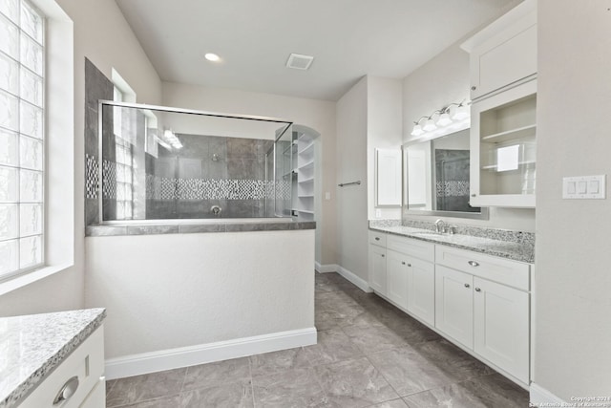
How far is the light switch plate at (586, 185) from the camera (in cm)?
124.9
